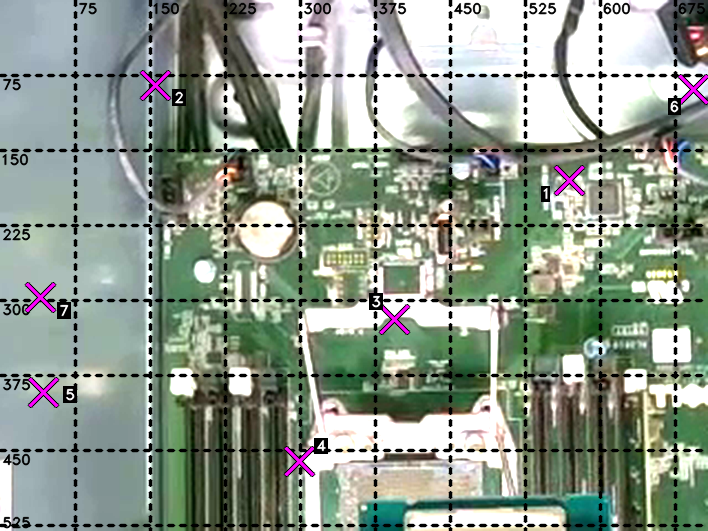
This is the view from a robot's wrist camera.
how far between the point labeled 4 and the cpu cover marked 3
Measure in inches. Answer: 2.4
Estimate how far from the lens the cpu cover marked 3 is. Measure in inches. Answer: 12.5
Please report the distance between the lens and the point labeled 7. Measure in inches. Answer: 9.7
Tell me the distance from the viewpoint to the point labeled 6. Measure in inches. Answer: 12.8
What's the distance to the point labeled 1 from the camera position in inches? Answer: 12.4
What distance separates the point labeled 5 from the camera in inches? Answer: 9.6
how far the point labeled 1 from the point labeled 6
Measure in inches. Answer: 2.5
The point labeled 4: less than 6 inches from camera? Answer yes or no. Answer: no
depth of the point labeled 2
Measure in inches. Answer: 13.2
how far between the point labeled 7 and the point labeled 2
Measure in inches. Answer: 4.6
